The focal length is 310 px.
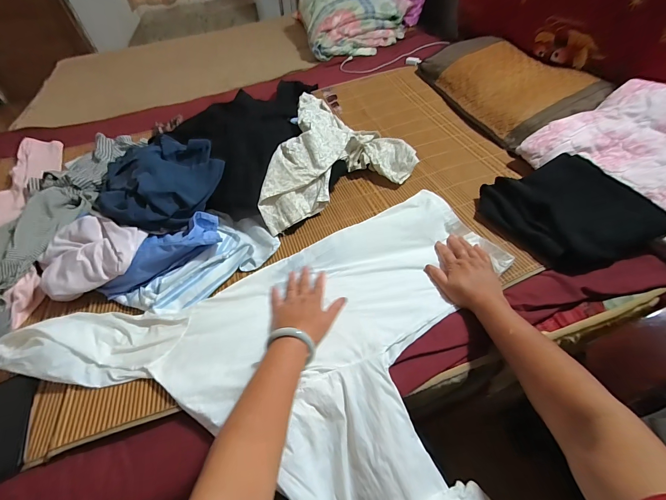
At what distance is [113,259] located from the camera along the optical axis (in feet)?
1.880

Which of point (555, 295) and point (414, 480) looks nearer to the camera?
point (414, 480)

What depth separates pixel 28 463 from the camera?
0.428m

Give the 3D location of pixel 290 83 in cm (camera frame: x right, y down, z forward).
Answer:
(-15.1, -58.3, 109.3)

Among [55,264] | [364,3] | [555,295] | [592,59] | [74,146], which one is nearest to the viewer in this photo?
[555,295]

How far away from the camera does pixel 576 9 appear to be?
0.892 meters

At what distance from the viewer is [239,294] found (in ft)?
1.900

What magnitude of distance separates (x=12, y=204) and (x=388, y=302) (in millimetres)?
988

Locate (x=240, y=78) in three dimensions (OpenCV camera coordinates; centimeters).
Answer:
(-40.5, -75.3, 136.5)

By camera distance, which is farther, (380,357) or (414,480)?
(380,357)

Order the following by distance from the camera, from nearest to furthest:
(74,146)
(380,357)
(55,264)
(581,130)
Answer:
(380,357), (55,264), (581,130), (74,146)

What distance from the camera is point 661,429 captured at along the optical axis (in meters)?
0.463

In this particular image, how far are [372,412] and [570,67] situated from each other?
1162mm

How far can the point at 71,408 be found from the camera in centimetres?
47.4

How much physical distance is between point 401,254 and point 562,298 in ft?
0.929

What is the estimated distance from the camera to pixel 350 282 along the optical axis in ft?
1.963

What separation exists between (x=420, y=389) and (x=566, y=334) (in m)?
0.264

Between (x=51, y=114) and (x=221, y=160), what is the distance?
1051 mm

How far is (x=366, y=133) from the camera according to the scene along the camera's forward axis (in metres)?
0.905

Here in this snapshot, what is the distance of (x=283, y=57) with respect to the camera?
1450 mm

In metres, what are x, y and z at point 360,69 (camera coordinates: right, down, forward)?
(0.113, -0.745, 1.286)

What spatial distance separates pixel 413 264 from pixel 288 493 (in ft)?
1.391

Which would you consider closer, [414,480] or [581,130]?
[414,480]
